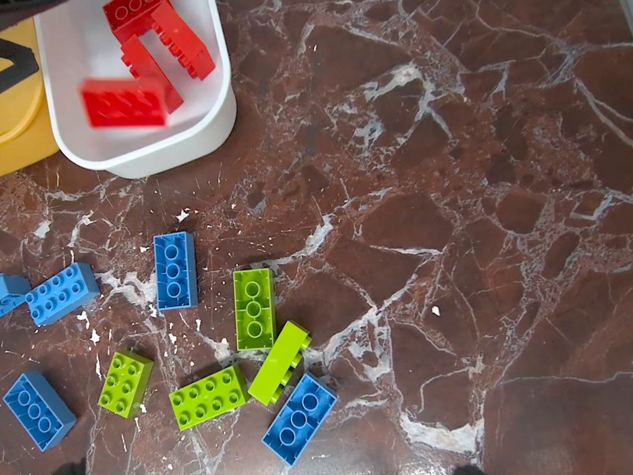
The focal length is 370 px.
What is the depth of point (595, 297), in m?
0.287
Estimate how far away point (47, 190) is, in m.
0.395
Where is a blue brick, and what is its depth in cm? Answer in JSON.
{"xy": [33, 401], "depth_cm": 35.4}
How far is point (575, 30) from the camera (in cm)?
30.8
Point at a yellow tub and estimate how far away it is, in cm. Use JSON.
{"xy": [0, 139], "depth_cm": 33.1}
